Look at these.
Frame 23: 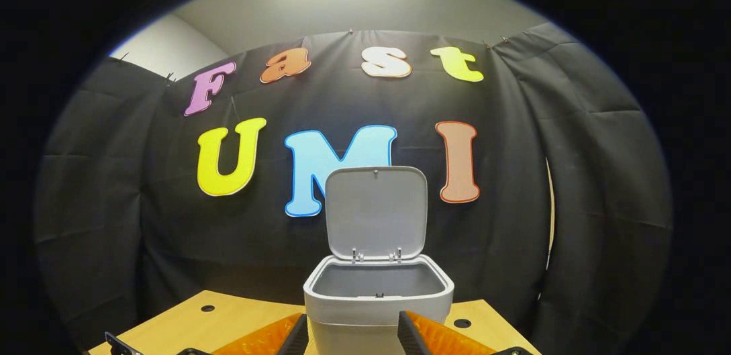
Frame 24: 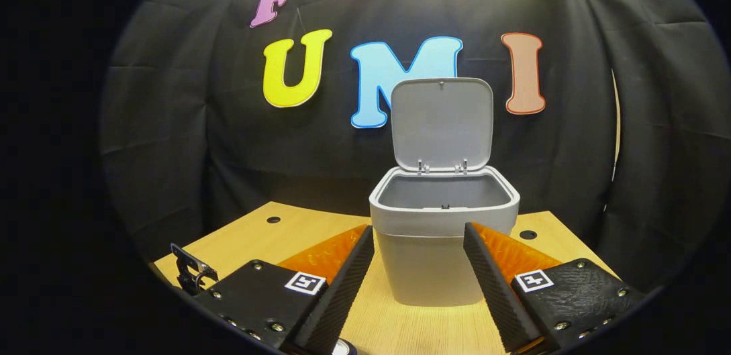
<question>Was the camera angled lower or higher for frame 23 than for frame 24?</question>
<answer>higher</answer>
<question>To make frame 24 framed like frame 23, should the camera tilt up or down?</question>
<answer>up</answer>
